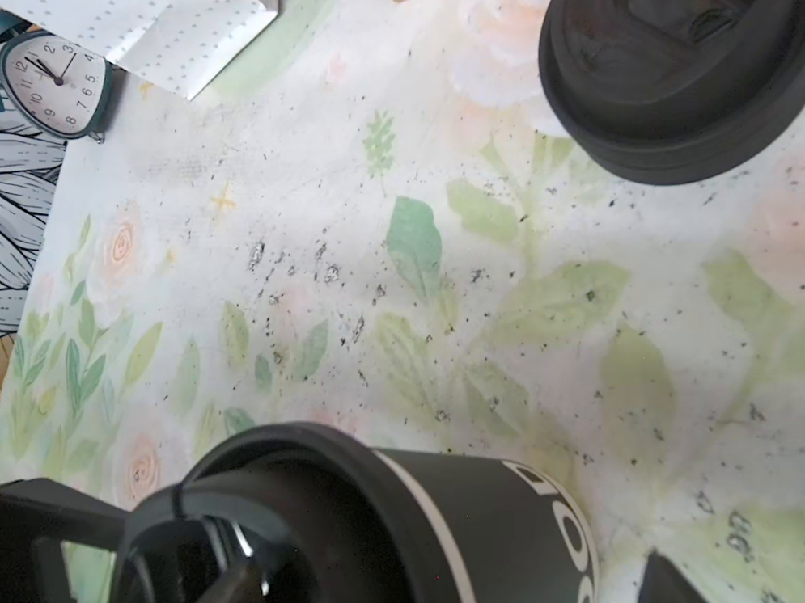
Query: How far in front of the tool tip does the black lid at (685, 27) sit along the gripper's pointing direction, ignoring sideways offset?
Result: Approximately 12 centimeters
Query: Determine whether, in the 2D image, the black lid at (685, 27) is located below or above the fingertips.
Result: Above
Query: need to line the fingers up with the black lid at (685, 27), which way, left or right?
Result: Right
